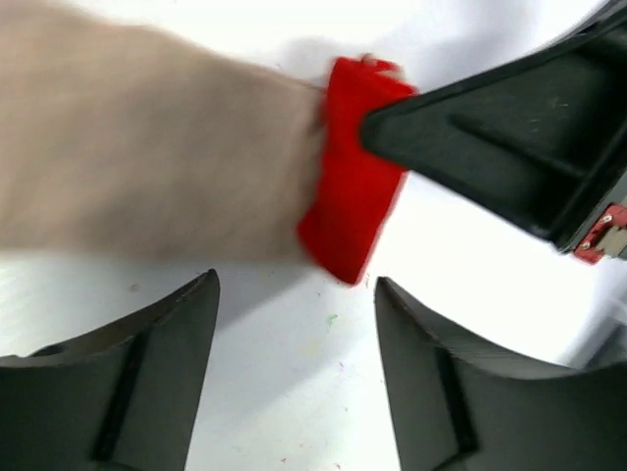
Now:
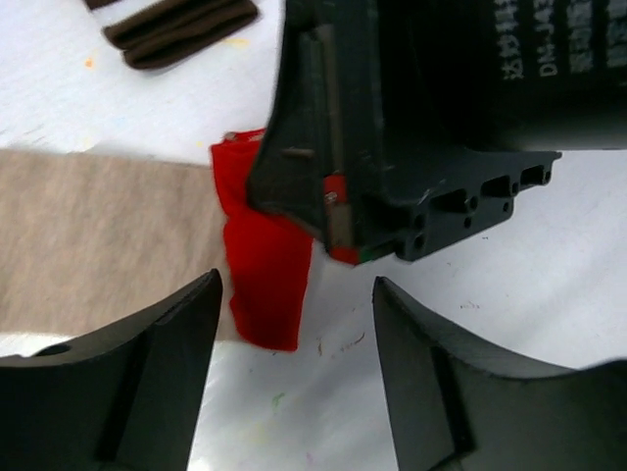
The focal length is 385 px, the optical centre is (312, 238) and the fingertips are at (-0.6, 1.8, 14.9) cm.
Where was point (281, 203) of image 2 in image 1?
[422, 161]
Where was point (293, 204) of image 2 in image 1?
[439, 167]
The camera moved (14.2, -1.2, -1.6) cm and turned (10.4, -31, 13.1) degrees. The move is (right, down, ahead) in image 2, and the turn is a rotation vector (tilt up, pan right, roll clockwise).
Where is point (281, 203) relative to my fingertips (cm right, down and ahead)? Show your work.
Match in image 1: (422, 161)
Lens distortion: small
Corrected for the turn = (422, 161) rotated by (-10.4, 31, -13.1) degrees = (688, 158)
Shift in x = 688 − 281 = 407 px
Pixels from centre = 688 − 312 = 376 px
Depth = (focal length × move right − pixels from centre × move ahead) ÷ shift = (385 × 14.2 − 376 × (-1.6)) ÷ 407 = (5467 − (-601.6)) ÷ 407 = 6068.6 ÷ 407 = 14.9 cm
Right of the camera = (x − centre x) × depth ÷ focal length = (281 − 312) × 14.9 ÷ 385 = -1.2 cm
Down from the camera = (y − centre y) × depth ÷ focal length = (203 − 238) × 14.9 ÷ 385 = -1.4 cm
From the fingertips = (right, down, depth) − fingertips = (-1.2, -1.4, 14.9) − (-0.6, 1.8, 14.9) = (-0.6, -3.2, 0.0) cm
Between the fingers? no
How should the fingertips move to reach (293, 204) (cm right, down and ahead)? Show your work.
Match in image 1: (439, 167)
Lens distortion: small
Corrected for the turn = (439, 167) rotated by (-10.4, 31, -13.1) degrees = (722, 157)
Shift in x = 722 − 293 = 429 px
Pixels from centre = 722 − 312 = 410 px
Depth = (focal length × move right − pixels from centre × move ahead) ÷ shift = (385 × 14.2 − 410 × (-1.6)) ÷ 429 = (5467 − (-656)) ÷ 429 = 6123 ÷ 429 = 14.3 cm
Right of the camera = (x − centre x) × depth ÷ focal length = (293 − 312) × 14.3 ÷ 385 = -0.7 cm
Down from the camera = (y − centre y) × depth ÷ focal length = (204 − 238) × 14.3 ÷ 385 = -1.3 cm
From the fingertips = (right, down, depth) − fingertips = (-0.7, -1.3, 14.3) − (-0.6, 1.8, 14.9) = (-0.1, -3.1, -0.6) cm
Between the fingers? no
